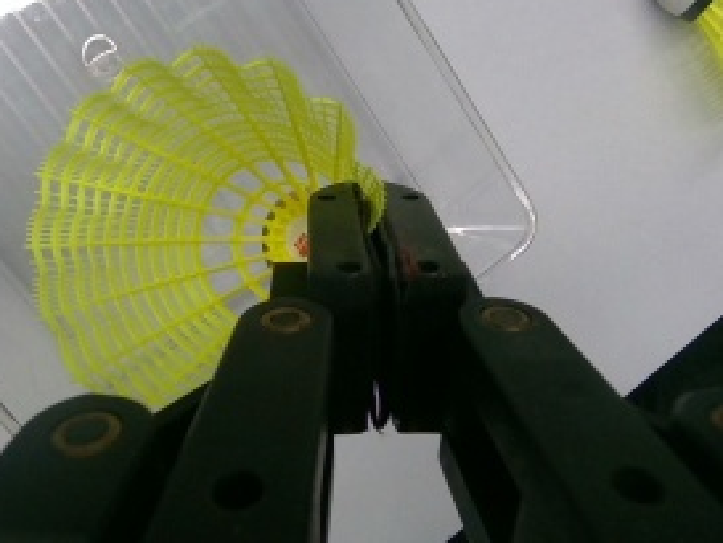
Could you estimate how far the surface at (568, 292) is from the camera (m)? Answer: Looks like 0.276 m.
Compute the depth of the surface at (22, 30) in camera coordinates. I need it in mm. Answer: Approximately 199 mm.
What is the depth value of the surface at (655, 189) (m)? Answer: It's 0.283 m away.
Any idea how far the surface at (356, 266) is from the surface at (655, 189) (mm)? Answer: About 245 mm.
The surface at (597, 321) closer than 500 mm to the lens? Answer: Yes
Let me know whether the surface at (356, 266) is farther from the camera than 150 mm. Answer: No
